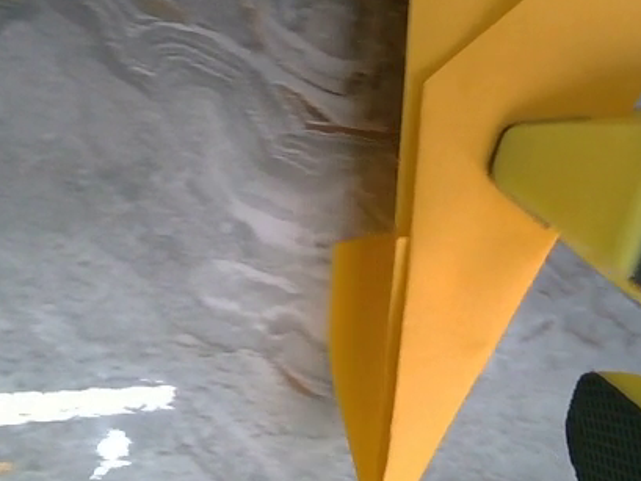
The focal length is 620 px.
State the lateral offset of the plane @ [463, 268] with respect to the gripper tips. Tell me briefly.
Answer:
Approximately 48 millimeters to the right.
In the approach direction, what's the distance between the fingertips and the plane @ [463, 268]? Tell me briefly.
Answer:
Around 61 millimeters forward.
